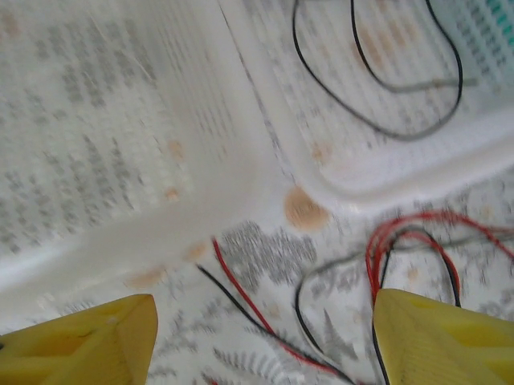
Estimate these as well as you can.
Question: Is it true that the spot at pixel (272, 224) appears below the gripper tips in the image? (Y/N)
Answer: N

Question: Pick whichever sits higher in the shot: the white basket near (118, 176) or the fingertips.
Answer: the white basket near (118, 176)

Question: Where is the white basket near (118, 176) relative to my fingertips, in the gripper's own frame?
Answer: left by 12.0 cm / down by 2.8 cm / forward by 16.9 cm

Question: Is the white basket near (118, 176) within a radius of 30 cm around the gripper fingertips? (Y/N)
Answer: Y

